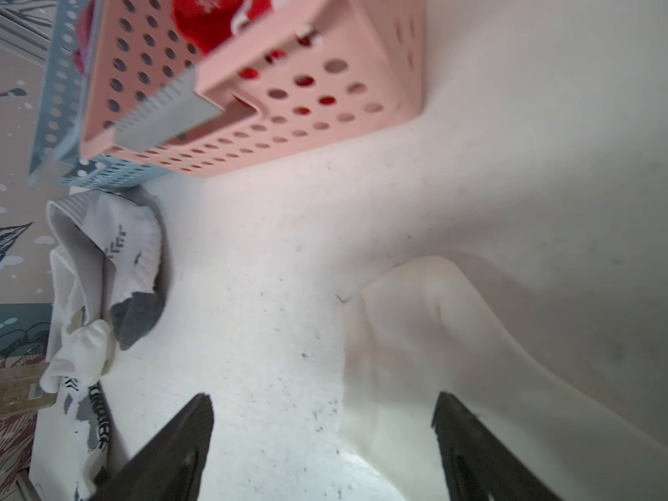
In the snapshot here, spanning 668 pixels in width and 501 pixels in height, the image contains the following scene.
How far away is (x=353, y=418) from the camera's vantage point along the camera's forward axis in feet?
0.462

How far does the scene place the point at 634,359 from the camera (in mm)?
92

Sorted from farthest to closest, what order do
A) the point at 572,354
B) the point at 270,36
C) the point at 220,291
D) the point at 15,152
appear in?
the point at 15,152
the point at 220,291
the point at 572,354
the point at 270,36

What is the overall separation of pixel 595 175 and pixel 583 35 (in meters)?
0.051

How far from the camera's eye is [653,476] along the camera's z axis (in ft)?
0.288

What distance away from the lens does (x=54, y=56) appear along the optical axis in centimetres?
31.5

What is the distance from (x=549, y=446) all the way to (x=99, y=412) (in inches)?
15.44

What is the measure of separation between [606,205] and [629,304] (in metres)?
0.031

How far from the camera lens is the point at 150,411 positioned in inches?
9.78

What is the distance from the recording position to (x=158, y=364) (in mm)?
250

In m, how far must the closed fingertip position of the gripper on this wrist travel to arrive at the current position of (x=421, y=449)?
0.057

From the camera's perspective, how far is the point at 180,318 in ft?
0.781

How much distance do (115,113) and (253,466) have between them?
24.2cm

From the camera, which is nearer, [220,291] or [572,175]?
[572,175]

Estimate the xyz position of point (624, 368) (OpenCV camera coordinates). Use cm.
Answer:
(9.2, 3.5, 9.3)

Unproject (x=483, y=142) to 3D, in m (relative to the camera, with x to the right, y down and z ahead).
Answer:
(0.064, -0.043, 0.123)

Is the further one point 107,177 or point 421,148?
point 107,177

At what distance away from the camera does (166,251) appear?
26.6 cm

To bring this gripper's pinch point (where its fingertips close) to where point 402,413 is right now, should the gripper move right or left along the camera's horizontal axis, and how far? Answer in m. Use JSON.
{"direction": "right", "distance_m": 0.034}

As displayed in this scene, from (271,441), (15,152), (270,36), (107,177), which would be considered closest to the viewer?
(270,36)

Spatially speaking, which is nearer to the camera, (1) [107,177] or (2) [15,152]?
(1) [107,177]

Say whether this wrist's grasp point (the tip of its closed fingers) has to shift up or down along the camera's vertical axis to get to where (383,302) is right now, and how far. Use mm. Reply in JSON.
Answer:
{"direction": "up", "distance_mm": 26}

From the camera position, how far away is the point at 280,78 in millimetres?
107

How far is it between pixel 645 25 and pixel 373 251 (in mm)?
121

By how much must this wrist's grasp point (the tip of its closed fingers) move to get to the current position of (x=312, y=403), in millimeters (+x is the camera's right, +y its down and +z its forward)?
(-8, 29, 60)

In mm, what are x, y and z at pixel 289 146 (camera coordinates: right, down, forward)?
(-27, -59, 169)

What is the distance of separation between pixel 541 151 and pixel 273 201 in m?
0.145
